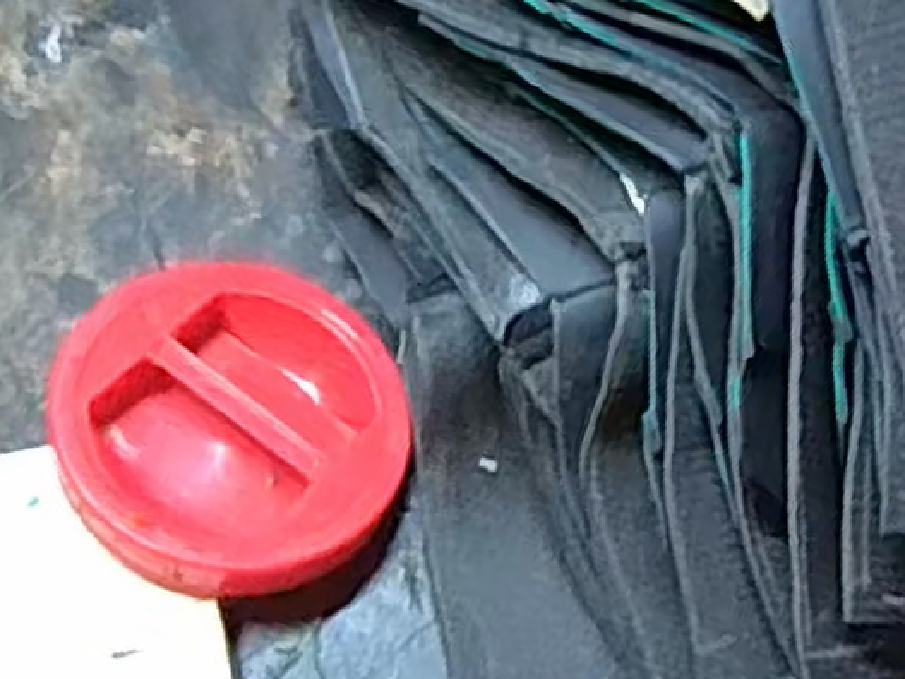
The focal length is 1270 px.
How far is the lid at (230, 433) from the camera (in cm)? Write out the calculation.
Opposite edges: (44, 426), (413, 429)
Actual span ~ 13.0 cm
Span in pixels = sqrt((413 - 44)**2 + (429 - 426)**2) = 369 px
Depth = focal length * actual span / span in pixels = 1270 * 13.0 / 369 = 44.7 cm
